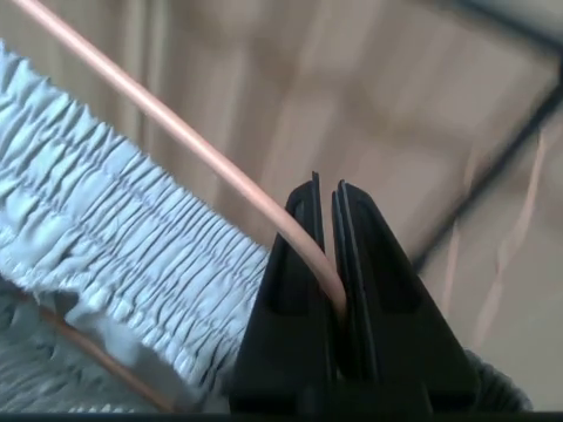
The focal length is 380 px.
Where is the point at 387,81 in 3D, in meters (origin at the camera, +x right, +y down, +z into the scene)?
(0.185, -0.226, 0.656)

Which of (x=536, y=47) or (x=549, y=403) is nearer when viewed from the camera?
(x=536, y=47)

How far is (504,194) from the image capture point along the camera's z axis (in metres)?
0.758

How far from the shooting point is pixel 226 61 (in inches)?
28.08

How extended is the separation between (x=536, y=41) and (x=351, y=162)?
36.8 cm

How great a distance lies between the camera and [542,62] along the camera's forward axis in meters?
0.570

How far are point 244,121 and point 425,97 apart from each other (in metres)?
0.352

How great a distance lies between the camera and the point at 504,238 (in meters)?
0.826

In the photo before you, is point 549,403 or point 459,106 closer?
point 459,106

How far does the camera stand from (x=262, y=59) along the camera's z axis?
0.692 meters

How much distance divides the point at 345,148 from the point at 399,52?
0.690ft

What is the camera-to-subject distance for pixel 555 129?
65.1 centimetres

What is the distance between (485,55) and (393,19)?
0.157 metres

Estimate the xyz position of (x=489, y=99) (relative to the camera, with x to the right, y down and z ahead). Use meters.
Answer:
(0.355, -0.191, 0.630)

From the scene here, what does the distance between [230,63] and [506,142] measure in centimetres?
52.6

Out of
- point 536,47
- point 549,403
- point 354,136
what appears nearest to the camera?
point 536,47

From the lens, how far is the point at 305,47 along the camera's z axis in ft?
2.151

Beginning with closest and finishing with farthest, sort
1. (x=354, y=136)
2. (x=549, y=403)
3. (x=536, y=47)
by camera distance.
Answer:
(x=536, y=47), (x=354, y=136), (x=549, y=403)

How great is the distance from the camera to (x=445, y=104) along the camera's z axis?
0.653m

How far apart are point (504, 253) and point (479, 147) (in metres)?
0.304

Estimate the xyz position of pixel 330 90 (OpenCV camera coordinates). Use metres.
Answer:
(0.090, -0.220, 0.695)

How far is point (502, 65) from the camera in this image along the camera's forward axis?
589 millimetres

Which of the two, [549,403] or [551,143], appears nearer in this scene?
[551,143]
